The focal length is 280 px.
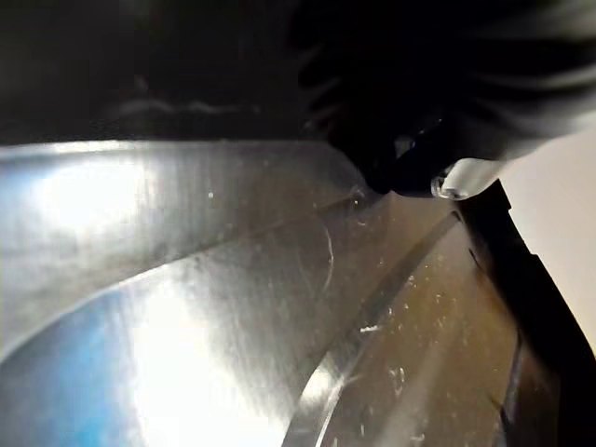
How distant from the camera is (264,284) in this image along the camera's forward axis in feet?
0.215

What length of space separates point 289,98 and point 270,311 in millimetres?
52

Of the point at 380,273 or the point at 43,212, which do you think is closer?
the point at 43,212

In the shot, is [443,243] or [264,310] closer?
[264,310]

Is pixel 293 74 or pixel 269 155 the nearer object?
pixel 293 74

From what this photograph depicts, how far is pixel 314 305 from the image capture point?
7.6 centimetres

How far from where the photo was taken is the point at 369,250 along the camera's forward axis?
0.100 meters

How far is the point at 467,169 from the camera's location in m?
0.071

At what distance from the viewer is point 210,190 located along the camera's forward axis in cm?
6.4

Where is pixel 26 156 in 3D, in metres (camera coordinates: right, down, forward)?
(-0.037, -0.010, 0.038)

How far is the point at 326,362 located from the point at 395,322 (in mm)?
40

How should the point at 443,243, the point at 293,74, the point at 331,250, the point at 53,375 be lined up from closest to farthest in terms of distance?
1. the point at 53,375
2. the point at 293,74
3. the point at 331,250
4. the point at 443,243

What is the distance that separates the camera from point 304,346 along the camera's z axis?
70mm

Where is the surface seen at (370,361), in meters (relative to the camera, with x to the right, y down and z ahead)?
(0.022, 0.045, 0.097)

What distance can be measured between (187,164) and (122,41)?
1.12 inches

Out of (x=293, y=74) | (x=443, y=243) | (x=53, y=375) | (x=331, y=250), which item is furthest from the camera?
(x=443, y=243)

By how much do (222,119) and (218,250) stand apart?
0.036m

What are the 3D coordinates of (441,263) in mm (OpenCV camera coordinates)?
(65, 15, 135)

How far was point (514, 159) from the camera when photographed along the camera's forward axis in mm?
67

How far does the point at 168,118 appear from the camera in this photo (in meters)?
0.060

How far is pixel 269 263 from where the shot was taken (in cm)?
6.9

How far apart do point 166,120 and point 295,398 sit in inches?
2.62

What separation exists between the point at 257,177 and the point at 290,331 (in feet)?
0.140
